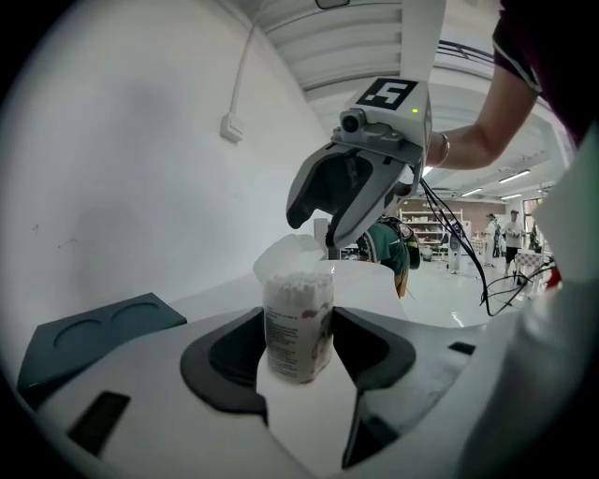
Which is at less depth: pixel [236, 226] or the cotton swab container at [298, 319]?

the cotton swab container at [298, 319]

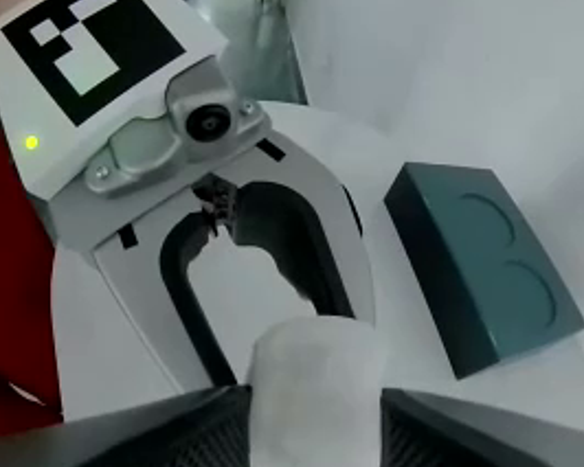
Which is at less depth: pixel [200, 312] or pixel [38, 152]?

pixel [38, 152]

